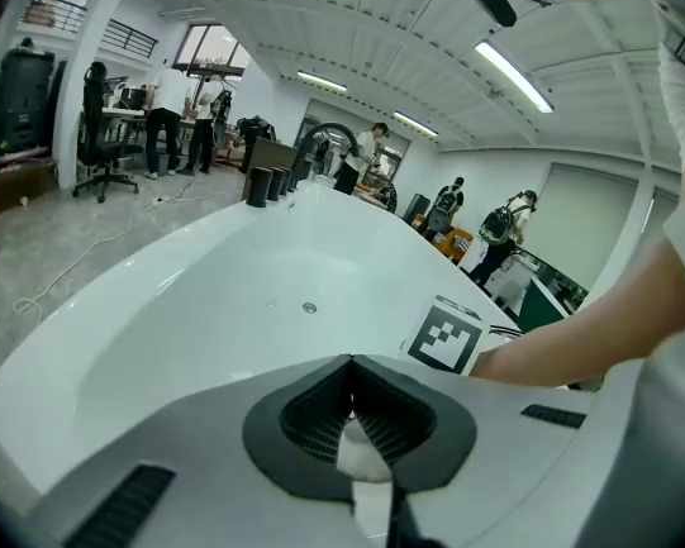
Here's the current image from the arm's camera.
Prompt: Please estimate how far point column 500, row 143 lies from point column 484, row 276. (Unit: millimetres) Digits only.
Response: 3170

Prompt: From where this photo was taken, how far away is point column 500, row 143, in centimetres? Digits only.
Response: 273.8

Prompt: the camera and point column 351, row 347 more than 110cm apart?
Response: no

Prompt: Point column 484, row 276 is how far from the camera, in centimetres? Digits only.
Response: 204.4

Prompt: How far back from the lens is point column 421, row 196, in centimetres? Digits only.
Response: 505.8

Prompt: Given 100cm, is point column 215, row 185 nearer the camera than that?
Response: no

